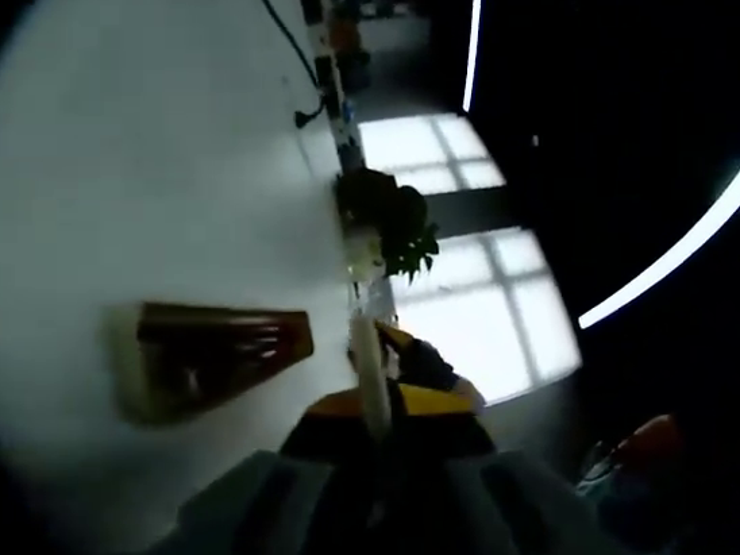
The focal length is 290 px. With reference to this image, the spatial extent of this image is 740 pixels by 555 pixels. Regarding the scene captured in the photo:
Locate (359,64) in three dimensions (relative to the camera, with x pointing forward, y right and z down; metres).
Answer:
(2.642, -0.166, -2.500)

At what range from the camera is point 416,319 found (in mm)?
2586

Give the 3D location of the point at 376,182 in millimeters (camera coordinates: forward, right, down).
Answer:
(1053, 21, -365)

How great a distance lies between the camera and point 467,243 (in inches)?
112.03

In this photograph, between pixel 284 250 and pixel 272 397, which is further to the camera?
pixel 284 250

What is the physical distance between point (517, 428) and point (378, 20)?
569.0cm

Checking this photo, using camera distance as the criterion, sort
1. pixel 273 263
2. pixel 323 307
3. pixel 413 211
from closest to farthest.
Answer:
pixel 273 263, pixel 323 307, pixel 413 211

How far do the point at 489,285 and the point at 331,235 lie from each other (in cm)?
223.1

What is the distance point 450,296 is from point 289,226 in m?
2.411

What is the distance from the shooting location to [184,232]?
15.9cm

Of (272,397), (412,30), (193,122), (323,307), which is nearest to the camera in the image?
(193,122)

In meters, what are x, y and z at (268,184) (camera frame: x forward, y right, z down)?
(0.338, -0.134, -0.119)

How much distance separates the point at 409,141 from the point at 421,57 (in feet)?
6.562

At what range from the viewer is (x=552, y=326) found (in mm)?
2375

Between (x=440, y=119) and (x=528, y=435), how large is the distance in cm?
429.0

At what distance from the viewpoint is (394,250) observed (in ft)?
3.447

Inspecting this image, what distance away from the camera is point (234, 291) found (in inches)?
8.71

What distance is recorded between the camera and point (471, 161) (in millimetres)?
3347

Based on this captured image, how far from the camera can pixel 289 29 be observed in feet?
1.563

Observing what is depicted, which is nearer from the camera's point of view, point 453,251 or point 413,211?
point 413,211

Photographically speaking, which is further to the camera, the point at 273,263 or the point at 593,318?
the point at 593,318

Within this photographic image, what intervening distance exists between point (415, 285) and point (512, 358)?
46.65 inches

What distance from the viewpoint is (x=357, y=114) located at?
12.621ft
